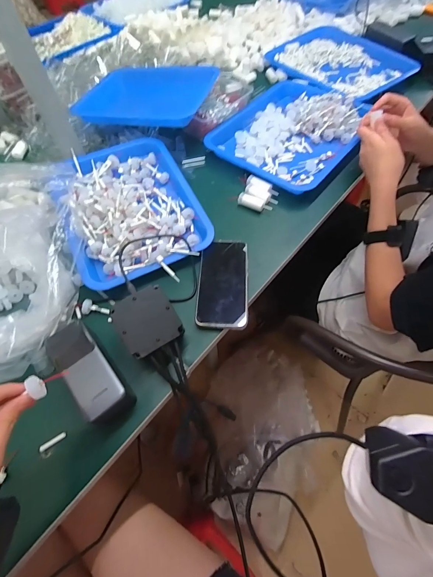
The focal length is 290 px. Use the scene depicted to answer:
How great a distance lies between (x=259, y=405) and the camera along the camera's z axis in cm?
85.4

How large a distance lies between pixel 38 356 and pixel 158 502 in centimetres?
65.1

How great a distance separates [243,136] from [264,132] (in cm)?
4.6

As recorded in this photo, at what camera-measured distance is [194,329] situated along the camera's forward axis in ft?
1.409

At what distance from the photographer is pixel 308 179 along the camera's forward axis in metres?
0.568

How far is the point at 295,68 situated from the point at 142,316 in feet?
2.658

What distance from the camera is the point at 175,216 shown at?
0.504m

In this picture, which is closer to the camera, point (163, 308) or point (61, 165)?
point (163, 308)

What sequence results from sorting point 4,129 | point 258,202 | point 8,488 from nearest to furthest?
point 8,488 → point 258,202 → point 4,129

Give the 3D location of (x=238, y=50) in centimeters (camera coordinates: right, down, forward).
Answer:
(6.1, -66.6, 81.1)

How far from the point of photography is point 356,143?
22.17 inches

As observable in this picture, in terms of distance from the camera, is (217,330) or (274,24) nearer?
(217,330)

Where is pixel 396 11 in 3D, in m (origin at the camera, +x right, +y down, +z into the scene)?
(0.560, -0.863, 0.903)

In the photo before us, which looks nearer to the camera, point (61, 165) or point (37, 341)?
point (37, 341)

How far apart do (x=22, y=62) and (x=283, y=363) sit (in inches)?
41.75

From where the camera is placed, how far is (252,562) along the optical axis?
0.829m

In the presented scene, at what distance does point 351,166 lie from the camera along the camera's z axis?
1.950ft

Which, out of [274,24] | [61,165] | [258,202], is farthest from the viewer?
[274,24]

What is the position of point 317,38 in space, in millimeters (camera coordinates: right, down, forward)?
(291, -720, 835)

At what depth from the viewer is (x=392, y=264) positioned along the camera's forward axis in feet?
1.639

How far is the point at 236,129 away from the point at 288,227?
0.935 ft

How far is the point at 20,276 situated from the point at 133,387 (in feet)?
0.875

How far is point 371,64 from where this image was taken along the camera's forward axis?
78.0 centimetres
